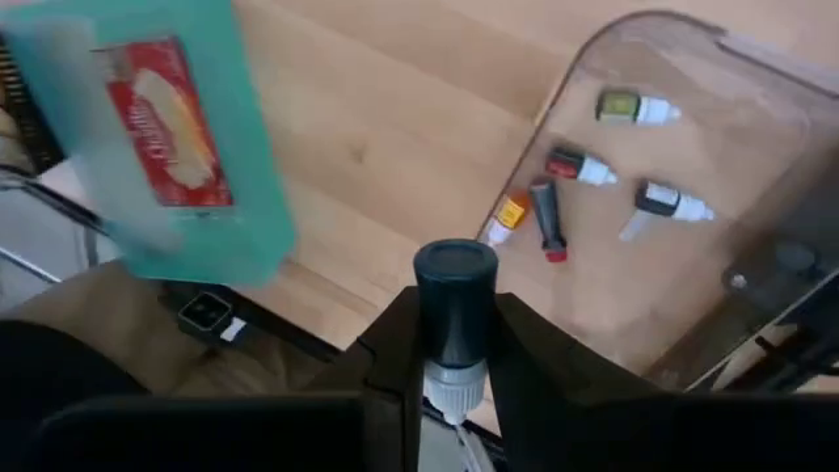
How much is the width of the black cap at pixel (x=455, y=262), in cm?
1.6 cm
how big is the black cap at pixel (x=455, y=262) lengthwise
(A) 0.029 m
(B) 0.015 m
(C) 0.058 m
A
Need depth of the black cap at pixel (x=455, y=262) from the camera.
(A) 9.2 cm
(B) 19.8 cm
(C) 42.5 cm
A
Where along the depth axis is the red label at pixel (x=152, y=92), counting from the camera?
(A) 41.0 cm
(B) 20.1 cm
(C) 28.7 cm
A
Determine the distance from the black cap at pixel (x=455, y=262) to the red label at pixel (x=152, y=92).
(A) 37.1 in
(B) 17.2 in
B
